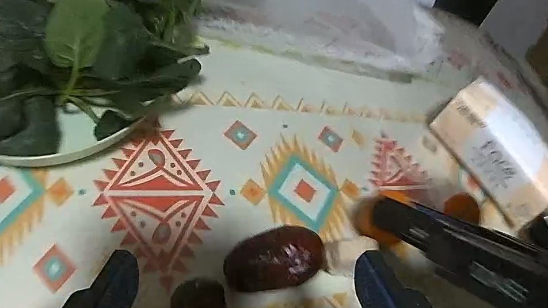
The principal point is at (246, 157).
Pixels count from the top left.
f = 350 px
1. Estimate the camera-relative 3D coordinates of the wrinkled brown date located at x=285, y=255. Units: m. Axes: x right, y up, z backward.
[0.018, -0.045, -0.163]
